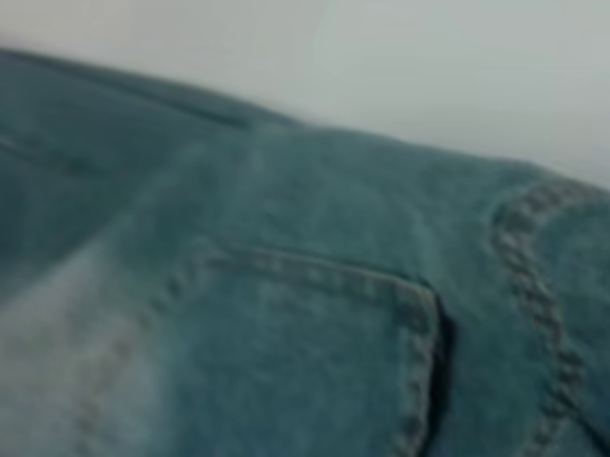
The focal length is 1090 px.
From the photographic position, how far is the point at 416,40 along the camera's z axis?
15.26 inches

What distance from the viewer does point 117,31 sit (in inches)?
19.08

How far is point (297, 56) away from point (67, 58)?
0.423 ft

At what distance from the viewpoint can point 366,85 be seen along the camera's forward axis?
0.391 meters

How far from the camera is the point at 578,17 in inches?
13.93

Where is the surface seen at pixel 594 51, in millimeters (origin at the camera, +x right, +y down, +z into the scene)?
(92, -57, 345)

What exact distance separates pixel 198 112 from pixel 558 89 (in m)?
0.146

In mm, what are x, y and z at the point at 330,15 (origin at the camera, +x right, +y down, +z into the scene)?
(10, -81, 416)

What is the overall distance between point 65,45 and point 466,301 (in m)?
0.275

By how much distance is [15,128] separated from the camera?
0.467 m

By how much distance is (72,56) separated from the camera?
49.4 centimetres

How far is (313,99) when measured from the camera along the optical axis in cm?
40.2

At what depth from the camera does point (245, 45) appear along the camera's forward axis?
435mm

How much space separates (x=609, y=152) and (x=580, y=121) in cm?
1.6

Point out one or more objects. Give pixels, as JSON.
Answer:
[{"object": "pocket", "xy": [254, 405]}]
